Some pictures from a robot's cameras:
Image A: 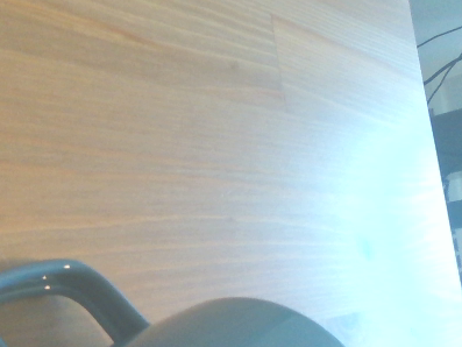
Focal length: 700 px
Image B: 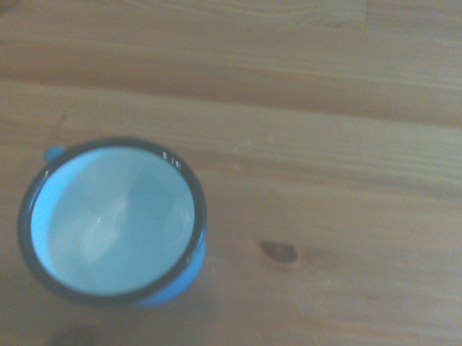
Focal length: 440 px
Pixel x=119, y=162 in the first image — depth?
Pixel x=119, y=162 in the first image sits 223 millimetres from the camera.
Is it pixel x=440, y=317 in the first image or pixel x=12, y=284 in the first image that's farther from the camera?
Between pixel x=440, y=317 in the first image and pixel x=12, y=284 in the first image, the more distant from the lens is pixel x=440, y=317 in the first image.
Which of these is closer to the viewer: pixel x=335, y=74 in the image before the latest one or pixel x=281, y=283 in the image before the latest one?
Of pixel x=281, y=283 in the image before the latest one and pixel x=335, y=74 in the image before the latest one, the one nearer the lens is pixel x=281, y=283 in the image before the latest one.
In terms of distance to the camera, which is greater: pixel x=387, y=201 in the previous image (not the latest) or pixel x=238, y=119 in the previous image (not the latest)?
Checking pixel x=387, y=201 in the previous image (not the latest) against pixel x=238, y=119 in the previous image (not the latest), the farther from the camera turns out to be pixel x=387, y=201 in the previous image (not the latest).
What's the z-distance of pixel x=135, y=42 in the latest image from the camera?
The range from the camera to pixel x=135, y=42 in the latest image is 334 millimetres.
